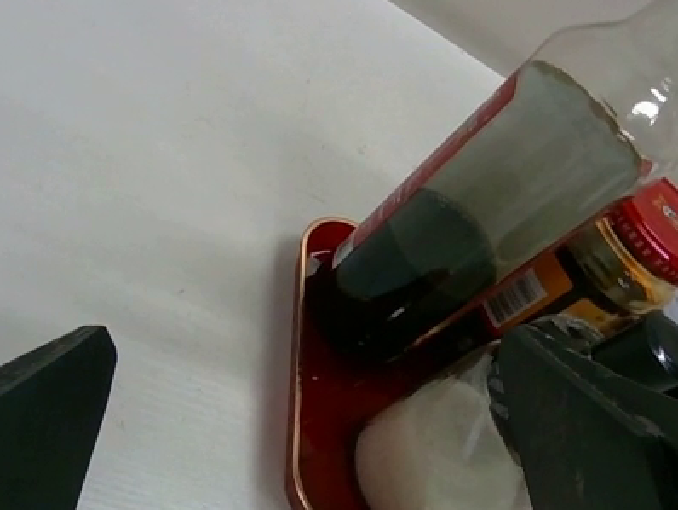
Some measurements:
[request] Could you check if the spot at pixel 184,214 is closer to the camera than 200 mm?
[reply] no
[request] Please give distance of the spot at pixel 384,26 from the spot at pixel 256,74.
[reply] 170 mm
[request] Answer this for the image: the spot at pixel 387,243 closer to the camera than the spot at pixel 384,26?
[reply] yes
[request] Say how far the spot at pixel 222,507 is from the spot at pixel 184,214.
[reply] 140 mm
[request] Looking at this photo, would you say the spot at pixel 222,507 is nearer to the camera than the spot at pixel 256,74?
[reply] yes
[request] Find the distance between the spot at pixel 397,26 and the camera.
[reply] 556 mm
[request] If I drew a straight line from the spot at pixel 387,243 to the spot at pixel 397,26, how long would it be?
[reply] 329 mm
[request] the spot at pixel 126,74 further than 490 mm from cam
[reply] no
